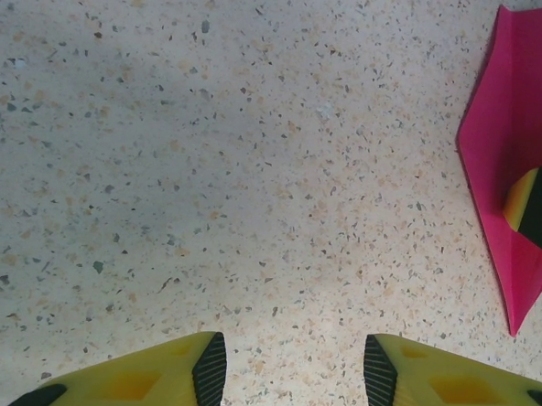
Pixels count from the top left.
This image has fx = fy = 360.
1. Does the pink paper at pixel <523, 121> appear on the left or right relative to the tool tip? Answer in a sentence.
To bring the tool in line with the pink paper at pixel <523, 121>, nudge it right.
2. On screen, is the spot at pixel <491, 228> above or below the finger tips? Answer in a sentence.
The spot at pixel <491, 228> appears above the finger tips in the picture.
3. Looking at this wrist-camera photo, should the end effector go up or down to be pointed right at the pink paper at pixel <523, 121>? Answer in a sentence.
In the wrist camera image, pointing straight at the pink paper at pixel <523, 121> requires the gripper to move up.
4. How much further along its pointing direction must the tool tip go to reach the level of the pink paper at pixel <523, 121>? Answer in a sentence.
In the pointing direction, the distance still to close between the jaws and the pink paper at pixel <523, 121> is 0.163 m.
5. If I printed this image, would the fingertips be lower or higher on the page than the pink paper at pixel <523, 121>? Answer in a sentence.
In the image, the fingertips appear lower than the pink paper at pixel <523, 121>.
